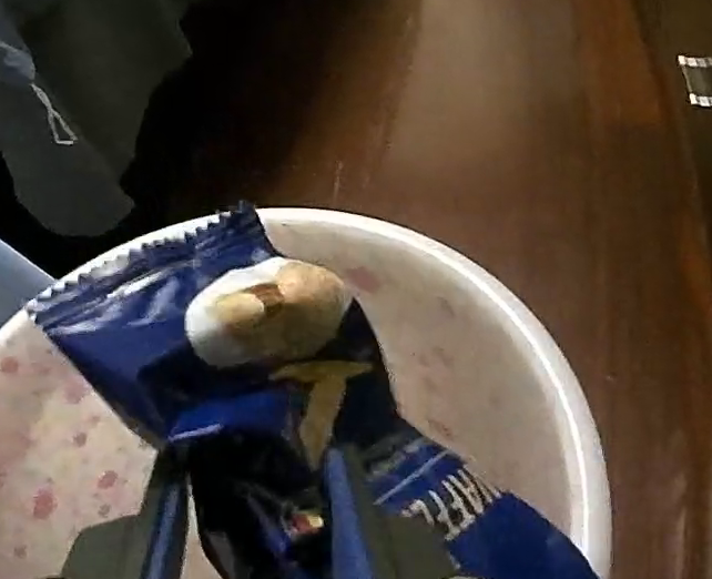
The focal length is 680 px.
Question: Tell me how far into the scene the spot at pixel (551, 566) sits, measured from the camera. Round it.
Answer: Estimated at 12 centimetres.

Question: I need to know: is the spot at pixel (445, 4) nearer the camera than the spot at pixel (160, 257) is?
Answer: no

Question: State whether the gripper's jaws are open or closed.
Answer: Partly open, around the packet

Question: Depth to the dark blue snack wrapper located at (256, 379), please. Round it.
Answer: Depth: 11 centimetres.

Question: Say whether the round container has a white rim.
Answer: Yes

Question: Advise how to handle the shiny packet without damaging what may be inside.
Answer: Grip it gently, without crushing it

